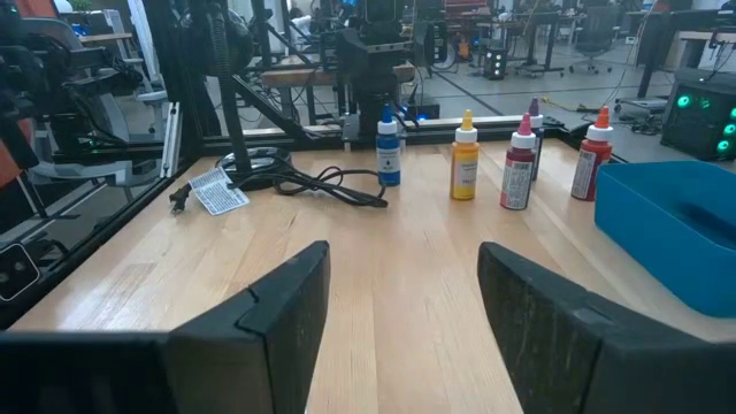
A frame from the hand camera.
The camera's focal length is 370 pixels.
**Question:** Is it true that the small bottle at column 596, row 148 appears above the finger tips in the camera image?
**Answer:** Yes.

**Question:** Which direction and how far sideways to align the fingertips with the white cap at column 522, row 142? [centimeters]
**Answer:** Right: 17.2 centimeters.

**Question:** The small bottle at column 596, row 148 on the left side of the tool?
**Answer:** No.

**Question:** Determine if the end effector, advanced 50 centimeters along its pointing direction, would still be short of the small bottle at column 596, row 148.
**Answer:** No.

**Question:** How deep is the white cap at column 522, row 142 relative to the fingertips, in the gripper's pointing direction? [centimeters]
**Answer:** 34.4 centimeters.

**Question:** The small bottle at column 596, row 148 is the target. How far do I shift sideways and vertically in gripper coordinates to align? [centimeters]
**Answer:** Right: 26.9 centimeters, down: 3.5 centimeters.

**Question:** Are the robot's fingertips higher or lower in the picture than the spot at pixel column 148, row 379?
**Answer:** Higher.

